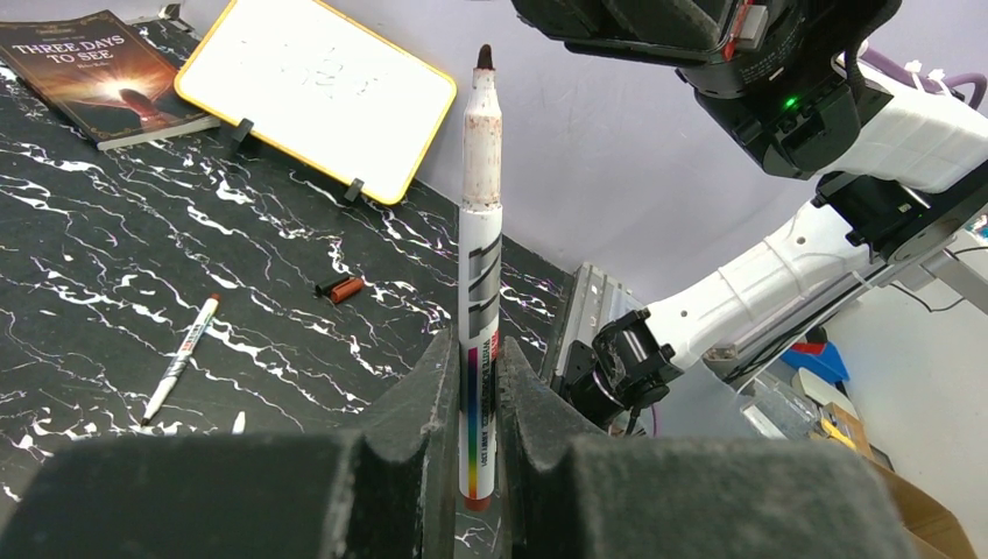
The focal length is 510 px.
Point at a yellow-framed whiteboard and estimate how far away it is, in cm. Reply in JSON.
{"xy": [289, 69], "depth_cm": 63.4}
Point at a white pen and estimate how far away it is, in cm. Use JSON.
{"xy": [207, 311], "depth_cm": 44.8}
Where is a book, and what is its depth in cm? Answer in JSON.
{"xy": [100, 76], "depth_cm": 57.0}
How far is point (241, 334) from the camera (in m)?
0.457
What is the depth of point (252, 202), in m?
0.571
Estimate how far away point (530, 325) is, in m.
0.665
